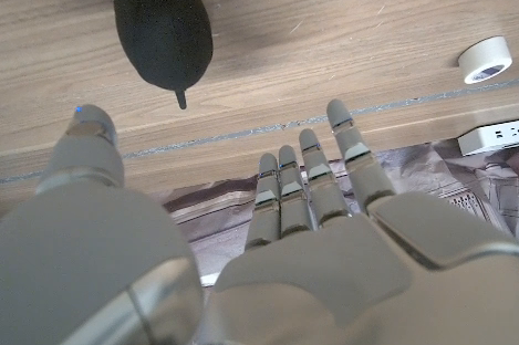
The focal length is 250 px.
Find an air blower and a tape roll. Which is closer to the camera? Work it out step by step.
Air blower: at (163, 33), depth ≈ 12.9 cm
Tape roll: at (485, 60), depth ≈ 25.2 cm
Comparison: 12.9 < 25.2
Closer to the camera: air blower
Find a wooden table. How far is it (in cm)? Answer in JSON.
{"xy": [372, 39], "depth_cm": 22.4}
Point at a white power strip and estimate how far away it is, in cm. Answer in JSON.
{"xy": [498, 135], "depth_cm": 55.0}
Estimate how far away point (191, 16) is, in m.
0.132
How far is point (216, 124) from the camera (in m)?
0.335
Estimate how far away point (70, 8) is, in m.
0.153
